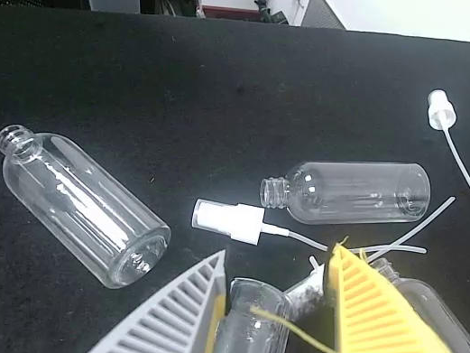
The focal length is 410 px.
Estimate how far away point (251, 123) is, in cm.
33.2
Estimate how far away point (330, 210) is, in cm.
26.3
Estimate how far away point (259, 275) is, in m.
0.246
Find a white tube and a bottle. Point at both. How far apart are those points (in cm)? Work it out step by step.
White tube: at (451, 199), depth ≈ 32.9 cm
Bottle: at (110, 231), depth ≈ 20.4 cm
Gap across the image ≈ 22.4 cm
Depth gap = 32.9 - 20.4 = 12.5 cm
Total distance = √(gap across the image² + depth gap²) = √(22.4² + 12.5²) = 25.7 cm
